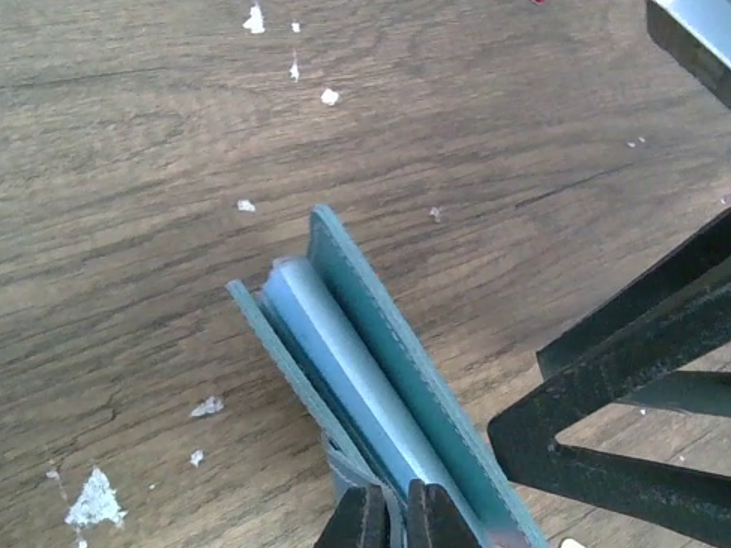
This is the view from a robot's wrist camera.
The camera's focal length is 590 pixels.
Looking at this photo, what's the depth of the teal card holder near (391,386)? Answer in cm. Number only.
13.4

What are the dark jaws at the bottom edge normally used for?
They are used for gripping and holding objects.

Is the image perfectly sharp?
No, slightly soft and grainy

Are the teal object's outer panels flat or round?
Flat

